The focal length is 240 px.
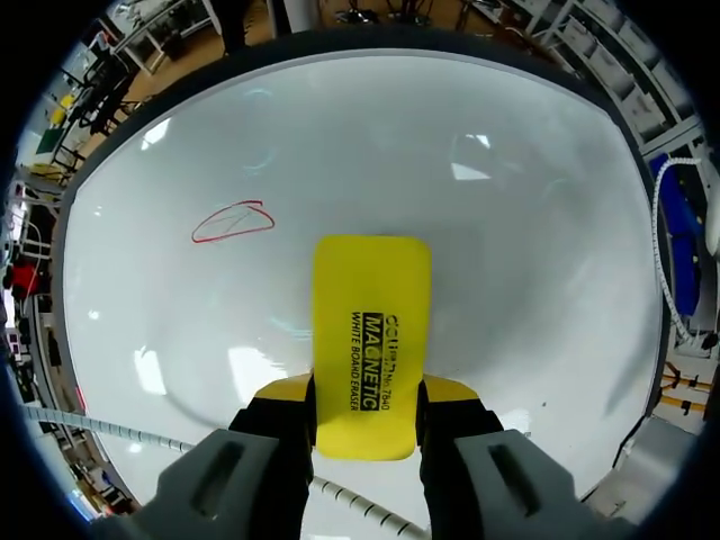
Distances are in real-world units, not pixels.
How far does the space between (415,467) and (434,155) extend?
19.9cm

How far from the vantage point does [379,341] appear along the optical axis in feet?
0.295

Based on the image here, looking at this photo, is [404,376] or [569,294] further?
[569,294]

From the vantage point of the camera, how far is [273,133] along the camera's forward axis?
0.426ft

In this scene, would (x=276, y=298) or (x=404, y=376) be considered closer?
(x=404, y=376)

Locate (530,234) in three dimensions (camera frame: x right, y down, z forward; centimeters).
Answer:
(10.6, -2.6, 12.5)

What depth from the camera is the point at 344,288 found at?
91mm

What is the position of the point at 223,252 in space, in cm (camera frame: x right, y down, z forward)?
(-8.6, -1.4, 12.4)

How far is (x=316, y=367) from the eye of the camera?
0.291 feet

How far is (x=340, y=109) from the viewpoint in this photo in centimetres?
13.1

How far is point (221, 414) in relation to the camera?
0.117 m

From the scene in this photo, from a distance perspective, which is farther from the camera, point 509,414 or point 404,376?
point 509,414

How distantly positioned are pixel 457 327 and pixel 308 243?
0.305ft

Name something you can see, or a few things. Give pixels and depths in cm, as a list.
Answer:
- yellow eraser (369, 344): 9.0 cm

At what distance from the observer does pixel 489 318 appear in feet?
0.399

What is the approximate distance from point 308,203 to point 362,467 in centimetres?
16.6

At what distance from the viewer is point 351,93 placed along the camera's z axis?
13.2 centimetres

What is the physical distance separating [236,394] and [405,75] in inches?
10.00
